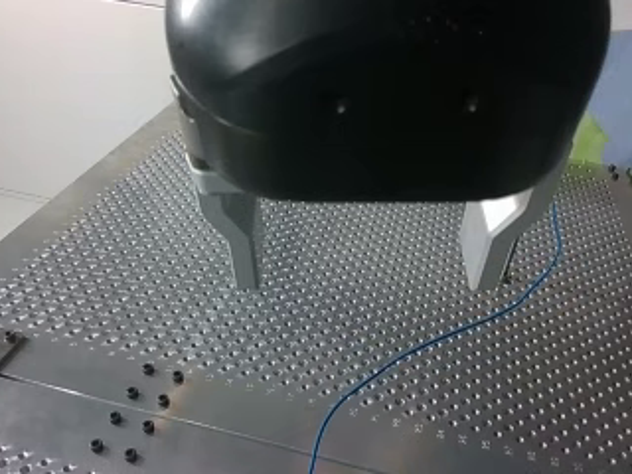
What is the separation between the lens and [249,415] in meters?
0.537

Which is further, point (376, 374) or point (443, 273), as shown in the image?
point (443, 273)

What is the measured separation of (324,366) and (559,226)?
0.463 m

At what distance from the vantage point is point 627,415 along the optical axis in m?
0.575

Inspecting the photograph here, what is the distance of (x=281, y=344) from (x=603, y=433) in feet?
1.044

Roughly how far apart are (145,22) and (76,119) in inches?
16.44

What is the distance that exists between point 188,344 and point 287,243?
21.4 centimetres

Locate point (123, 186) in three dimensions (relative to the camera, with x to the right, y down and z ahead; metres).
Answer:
(-0.272, -0.071, 0.854)

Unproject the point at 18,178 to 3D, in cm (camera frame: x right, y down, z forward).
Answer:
(-99.6, -19.5, 203.3)

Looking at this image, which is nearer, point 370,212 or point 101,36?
point 370,212

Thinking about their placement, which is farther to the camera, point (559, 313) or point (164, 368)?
point (559, 313)

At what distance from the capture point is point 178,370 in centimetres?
57.5

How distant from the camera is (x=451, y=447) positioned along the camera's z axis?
1.728 feet

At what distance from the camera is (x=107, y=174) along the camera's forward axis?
87.9cm

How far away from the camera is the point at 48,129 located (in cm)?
189.3

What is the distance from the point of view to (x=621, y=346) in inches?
25.99

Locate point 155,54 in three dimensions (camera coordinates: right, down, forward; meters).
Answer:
(-0.438, -0.497, 1.657)

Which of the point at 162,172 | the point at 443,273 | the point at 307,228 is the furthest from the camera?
the point at 162,172

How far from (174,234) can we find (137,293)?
0.123 metres

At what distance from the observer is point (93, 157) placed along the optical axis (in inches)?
74.94

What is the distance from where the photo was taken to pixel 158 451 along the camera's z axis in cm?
49.9

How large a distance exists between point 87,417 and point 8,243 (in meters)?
0.299

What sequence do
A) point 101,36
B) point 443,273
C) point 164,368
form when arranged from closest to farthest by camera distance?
point 164,368
point 443,273
point 101,36
